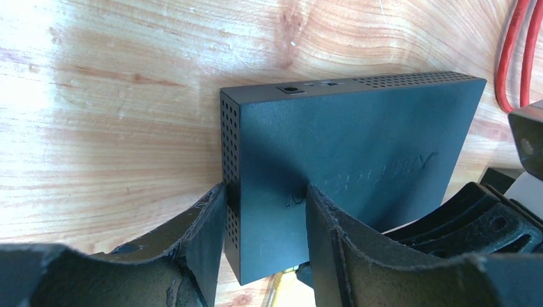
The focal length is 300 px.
Which object lies further away from the lens, the point at (206, 89) or the point at (417, 47)?
A) the point at (206, 89) B) the point at (417, 47)
B) the point at (417, 47)
Estimate the camera's range to the point at (388, 193).
A) 0.091 m B) 0.181 m
B) 0.181 m
Measure how far the point at (219, 87) and the point at (206, 89) are from each other. (in meters)
0.006 m
depth of the point at (219, 87)
A) 0.227 m B) 0.132 m
B) 0.132 m
Looking at this photo, what's the depth of the point at (355, 71)?
A) 0.336 m B) 0.688 m C) 0.164 m
C) 0.164 m
depth of the point at (300, 10)
A) 0.261 m B) 0.135 m C) 0.036 m D) 0.070 m
B) 0.135 m
So how far away from us is the point at (258, 214) in this picture?
A) 0.140 m B) 0.564 m C) 1.133 m D) 0.281 m
A) 0.140 m
Estimate the true distance between the point at (417, 47) and the point at (258, 214).
A) 0.198 m B) 0.289 m C) 0.135 m
C) 0.135 m
